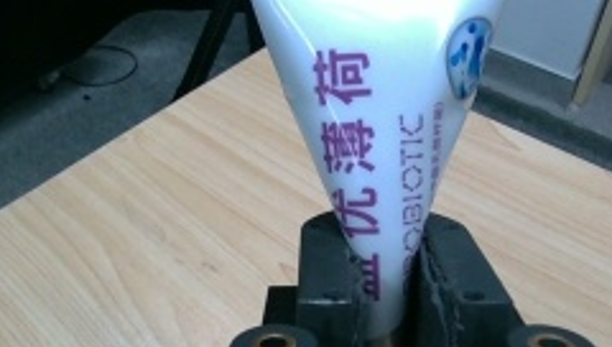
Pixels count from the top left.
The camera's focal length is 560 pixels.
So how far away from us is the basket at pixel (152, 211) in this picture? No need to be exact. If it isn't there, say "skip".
skip

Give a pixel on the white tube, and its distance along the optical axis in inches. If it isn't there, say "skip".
(378, 70), 3 inches

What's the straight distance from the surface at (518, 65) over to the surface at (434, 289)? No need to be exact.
57 inches

